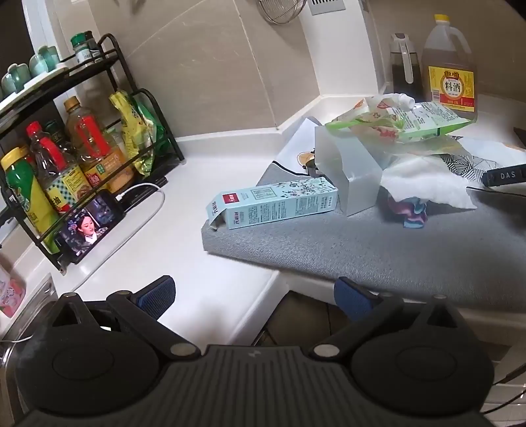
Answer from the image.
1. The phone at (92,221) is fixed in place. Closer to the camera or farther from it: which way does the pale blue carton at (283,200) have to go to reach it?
Farther
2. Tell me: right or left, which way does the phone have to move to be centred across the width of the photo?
Right
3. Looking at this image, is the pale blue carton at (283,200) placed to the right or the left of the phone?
Right
